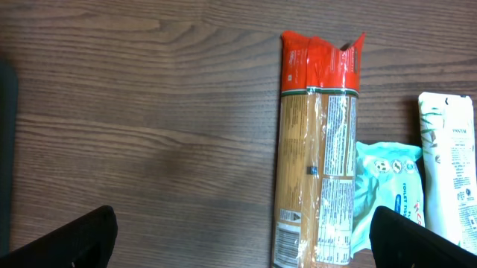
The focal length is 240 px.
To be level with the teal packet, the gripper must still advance 0.123 m.
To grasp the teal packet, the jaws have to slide right.
